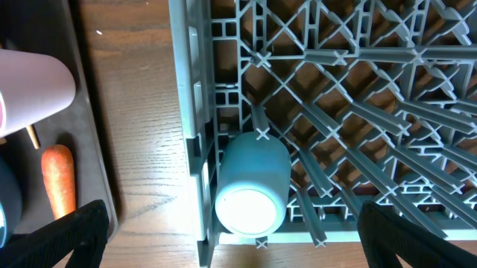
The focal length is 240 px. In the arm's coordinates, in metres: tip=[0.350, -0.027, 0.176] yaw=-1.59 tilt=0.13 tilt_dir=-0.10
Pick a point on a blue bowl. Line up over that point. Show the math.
Blue bowl: at (13, 199)
Spot straight below the gripper: (235, 117)
Offset right in the image ≈ -0.261 m
Offset up in the image ≈ -0.098 m
Image right, in the arm's axes = (cos(yaw), sin(yaw)) = (cos(-1.59), sin(-1.59)) = (-0.019, -1.000)
Image up, in the arm's axes = (-sin(yaw), cos(yaw)) = (1.000, -0.019)
Move = offset right * image right + offset up * image up = -0.261 * (-0.019, -1.000) + (-0.098) * (1.000, -0.019) = (-0.093, 0.263) m
Goal = tip + move = (0.350, -0.027) + (-0.093, 0.263) = (0.257, 0.236) m
Length of the move = sqrt((-0.093)^2 + 0.263^2) = 0.279 m
Lined up before moving (within 0.02 m)? 0.279 >= 0.02, so no
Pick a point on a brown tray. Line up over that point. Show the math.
Brown tray: at (37, 28)
Spot straight below the gripper: (235, 117)
Offset right in the image ≈ -0.203 m
Offset up in the image ≈ 0.091 m
Image right, in the arm's axes = (cos(yaw), sin(yaw)) = (cos(-1.59), sin(-1.59)) = (-0.019, -1.000)
Image up, in the arm's axes = (-sin(yaw), cos(yaw)) = (1.000, -0.019)
Move = offset right * image right + offset up * image up = -0.203 * (-0.019, -1.000) + 0.091 * (1.000, -0.019) = (0.095, 0.201) m
Goal = tip + move = (0.350, -0.027) + (0.095, 0.201) = (0.445, 0.174) m
Length of the move = sqrt(0.095^2 + 0.201^2) = 0.222 m
Lined up before moving (within 0.02 m)? 0.222 >= 0.02, so no
